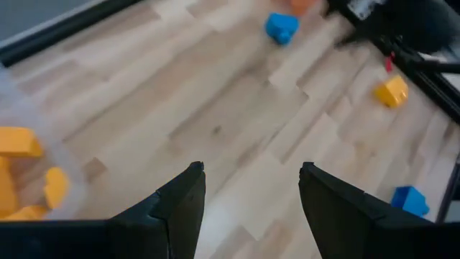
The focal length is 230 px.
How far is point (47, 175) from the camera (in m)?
0.290
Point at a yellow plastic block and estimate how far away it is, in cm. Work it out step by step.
Pixel: (19, 144)
Edges: (21, 127), (21, 156)
Size in pixels = 156 - 127 = 29 px
Physical size ~ 3.6 cm
Distance from the camera = focal length * physical size / size in pixels = 230 * 3.6 / 29 = 28.6 cm
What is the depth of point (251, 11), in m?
0.511
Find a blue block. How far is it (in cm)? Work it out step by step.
Pixel: (282, 25)
Edges: (267, 20), (294, 33)
Size in pixels = sqrt((294 - 267)**2 + (33 - 20)**2) = 30 px
Physical size ~ 6.2 cm
Distance from the camera = focal length * physical size / size in pixels = 230 * 6.2 / 30 = 47.5 cm
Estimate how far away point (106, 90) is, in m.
0.369
